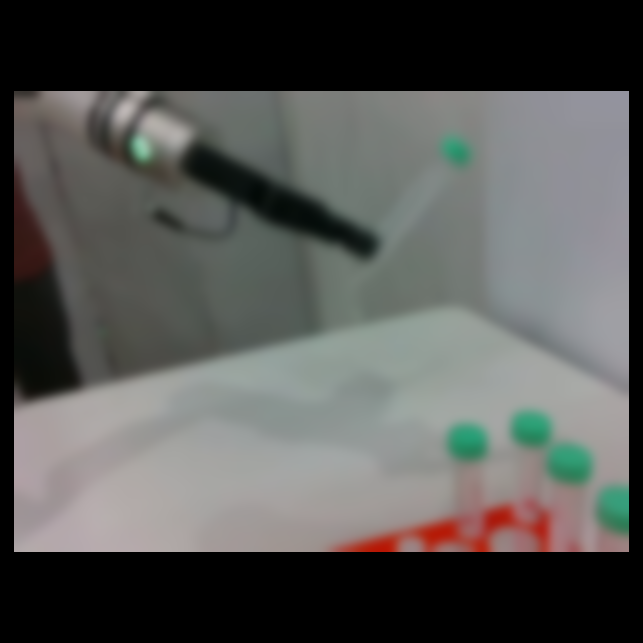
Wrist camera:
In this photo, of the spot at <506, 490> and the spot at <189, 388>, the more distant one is the spot at <189, 388>.
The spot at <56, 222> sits 1.66 metres from the camera.
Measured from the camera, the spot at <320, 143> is 1.47 metres away.
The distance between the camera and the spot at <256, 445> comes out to 0.59 metres.
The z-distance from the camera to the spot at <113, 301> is 1.79 metres.
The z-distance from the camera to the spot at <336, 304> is 1.68 metres.
